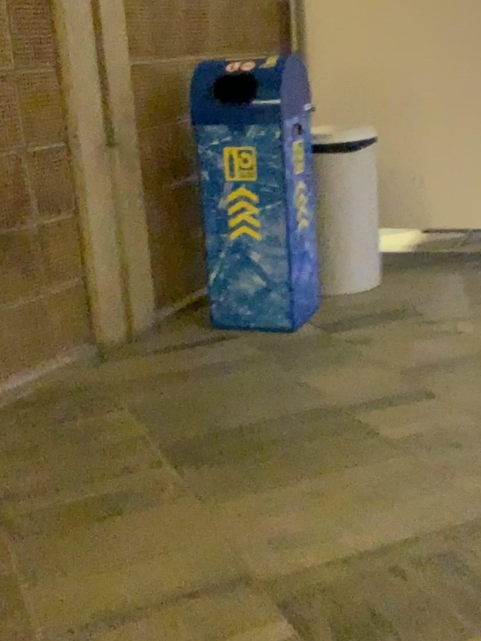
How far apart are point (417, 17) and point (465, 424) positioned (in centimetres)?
251

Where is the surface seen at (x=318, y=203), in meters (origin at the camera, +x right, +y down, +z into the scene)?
(0.34, -0.51, 4.03)

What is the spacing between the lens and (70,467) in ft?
8.58

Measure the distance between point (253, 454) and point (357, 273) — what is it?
5.58ft

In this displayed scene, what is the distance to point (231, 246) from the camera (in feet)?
12.0

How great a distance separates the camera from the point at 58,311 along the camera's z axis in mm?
3336

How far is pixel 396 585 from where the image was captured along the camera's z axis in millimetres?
1919

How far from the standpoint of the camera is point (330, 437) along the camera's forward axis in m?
2.66

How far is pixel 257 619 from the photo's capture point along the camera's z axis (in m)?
1.85

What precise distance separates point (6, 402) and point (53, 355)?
29 cm

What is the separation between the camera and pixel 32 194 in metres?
3.18

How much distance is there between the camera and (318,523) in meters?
2.19

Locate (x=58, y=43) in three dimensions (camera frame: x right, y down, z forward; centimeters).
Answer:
(-63, -96, 319)

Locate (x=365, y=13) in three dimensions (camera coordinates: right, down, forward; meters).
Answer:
(0.62, -1.53, 4.53)

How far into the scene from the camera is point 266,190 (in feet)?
11.8
